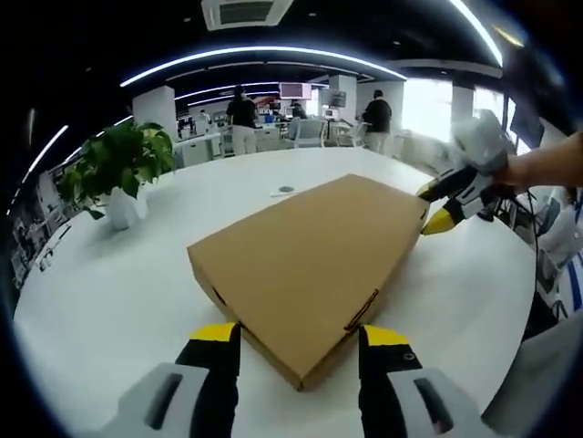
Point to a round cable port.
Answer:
[286,190]

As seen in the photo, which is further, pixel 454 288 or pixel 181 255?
pixel 181 255

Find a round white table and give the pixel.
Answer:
(118, 292)

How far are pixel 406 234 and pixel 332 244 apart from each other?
0.271ft

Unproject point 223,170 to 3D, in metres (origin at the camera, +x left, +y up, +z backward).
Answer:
(0.314, 0.273, -0.702)

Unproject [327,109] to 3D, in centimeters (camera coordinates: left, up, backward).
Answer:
(-49.1, 234.9, -295.7)

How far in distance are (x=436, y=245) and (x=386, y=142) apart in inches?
133.63

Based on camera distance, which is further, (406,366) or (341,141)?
(341,141)

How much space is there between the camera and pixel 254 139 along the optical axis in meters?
2.419

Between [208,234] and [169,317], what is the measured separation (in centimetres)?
18.3

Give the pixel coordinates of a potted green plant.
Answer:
(118, 170)

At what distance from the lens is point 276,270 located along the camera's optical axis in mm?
130

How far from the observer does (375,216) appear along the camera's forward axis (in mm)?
191

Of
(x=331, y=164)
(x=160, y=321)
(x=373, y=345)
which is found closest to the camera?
(x=373, y=345)

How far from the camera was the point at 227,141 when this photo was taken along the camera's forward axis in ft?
8.251

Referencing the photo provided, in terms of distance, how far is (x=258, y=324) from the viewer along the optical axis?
0.324 feet

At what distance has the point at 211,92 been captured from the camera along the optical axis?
4428 mm

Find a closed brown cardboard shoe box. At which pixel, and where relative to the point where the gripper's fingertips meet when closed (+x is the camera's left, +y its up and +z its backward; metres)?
[305, 260], offset (-0.006, 0.034, -0.014)

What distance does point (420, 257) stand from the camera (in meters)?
0.281

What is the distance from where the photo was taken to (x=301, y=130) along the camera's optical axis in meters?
2.251

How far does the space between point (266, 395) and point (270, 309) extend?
0.108 metres
